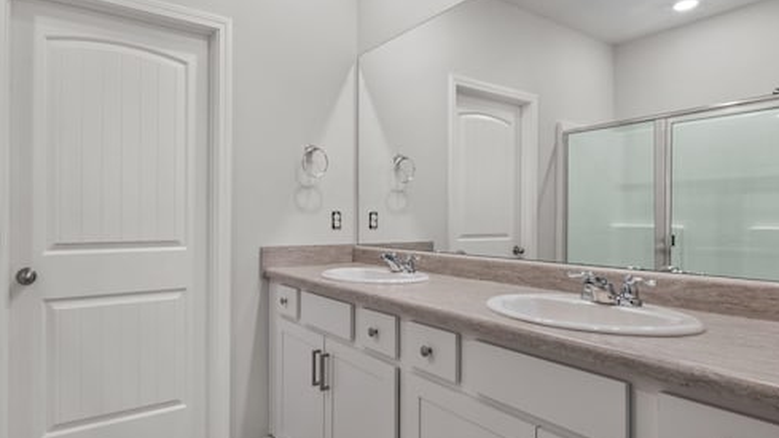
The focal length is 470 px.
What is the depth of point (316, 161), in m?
2.37
